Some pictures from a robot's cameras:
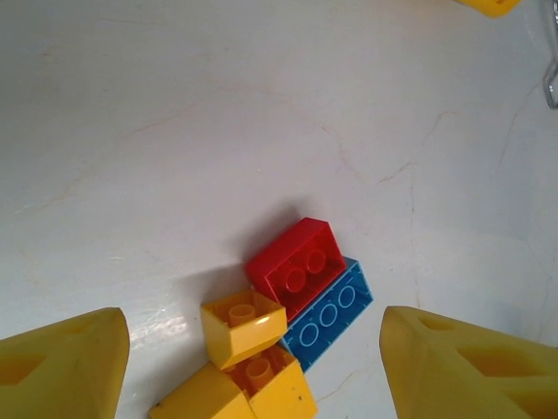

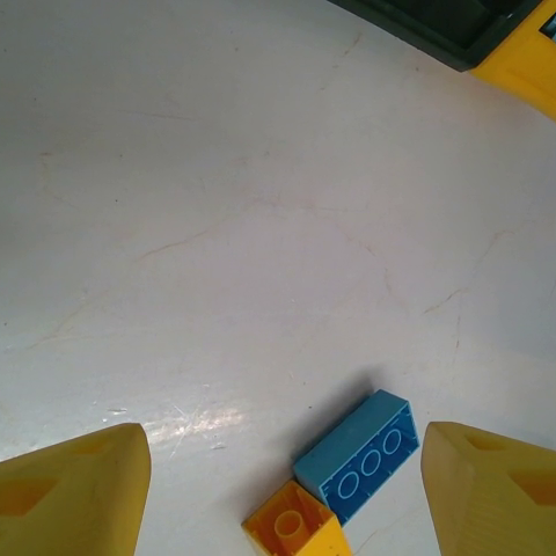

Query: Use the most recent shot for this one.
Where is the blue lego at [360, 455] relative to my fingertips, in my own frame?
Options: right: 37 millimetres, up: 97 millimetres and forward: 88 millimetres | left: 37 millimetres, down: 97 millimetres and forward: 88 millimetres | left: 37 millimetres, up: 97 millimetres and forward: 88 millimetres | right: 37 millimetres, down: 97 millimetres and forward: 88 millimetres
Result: right: 37 millimetres, down: 97 millimetres and forward: 88 millimetres
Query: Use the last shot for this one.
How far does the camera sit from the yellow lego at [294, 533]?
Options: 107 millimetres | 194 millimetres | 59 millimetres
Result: 194 millimetres
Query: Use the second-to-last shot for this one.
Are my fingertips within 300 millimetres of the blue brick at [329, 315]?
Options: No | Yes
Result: Yes
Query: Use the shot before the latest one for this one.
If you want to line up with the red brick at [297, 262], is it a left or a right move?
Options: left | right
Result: right
